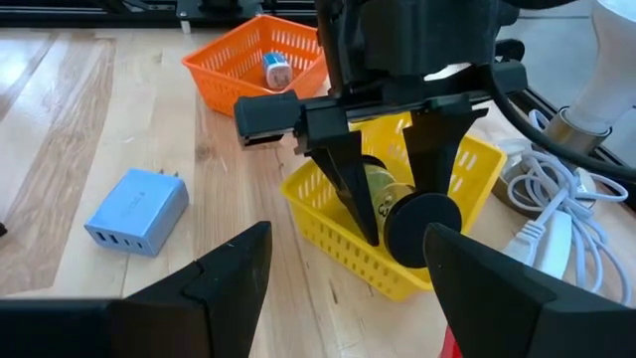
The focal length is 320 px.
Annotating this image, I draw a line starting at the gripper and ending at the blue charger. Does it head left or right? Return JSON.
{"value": "left"}
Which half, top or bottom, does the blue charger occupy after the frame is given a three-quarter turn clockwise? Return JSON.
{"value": "bottom"}
